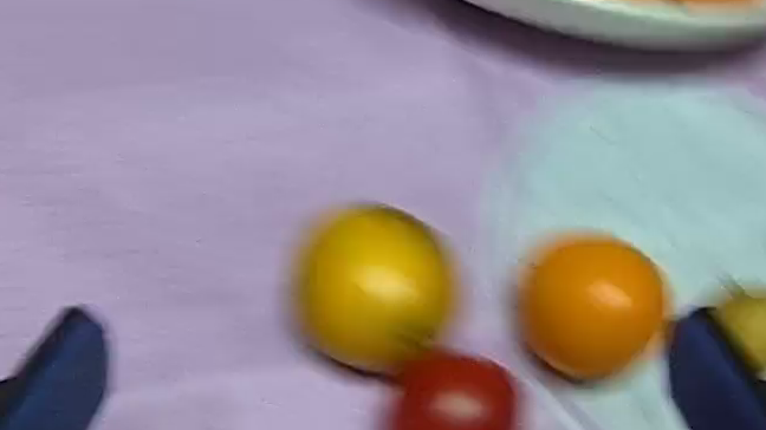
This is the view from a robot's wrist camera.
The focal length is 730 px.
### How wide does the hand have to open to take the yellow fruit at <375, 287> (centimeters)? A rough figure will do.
That'd be about 4 cm.

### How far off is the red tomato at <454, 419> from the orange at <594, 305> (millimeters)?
My estimate is 41 mm.

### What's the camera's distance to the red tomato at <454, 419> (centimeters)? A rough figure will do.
It's roughly 13 cm from the lens.

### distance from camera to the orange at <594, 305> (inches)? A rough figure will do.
I'd say 6 in.

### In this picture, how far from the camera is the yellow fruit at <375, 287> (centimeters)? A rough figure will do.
Somewhere near 15 cm.

